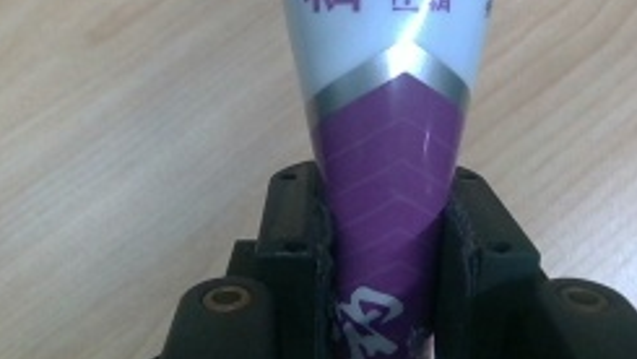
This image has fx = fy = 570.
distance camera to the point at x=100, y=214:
0.196 m
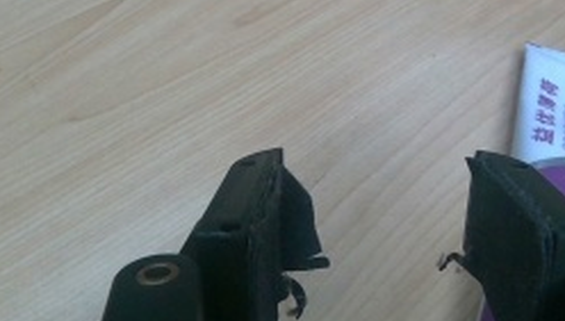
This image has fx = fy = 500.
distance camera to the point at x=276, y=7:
0.253 m
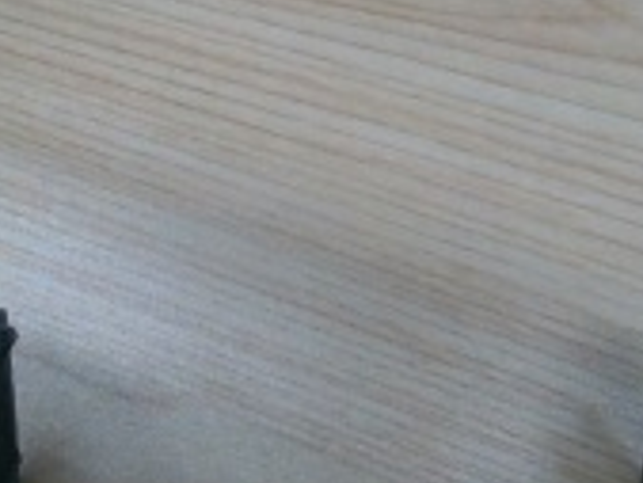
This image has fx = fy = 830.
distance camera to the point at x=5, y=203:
0.120 m
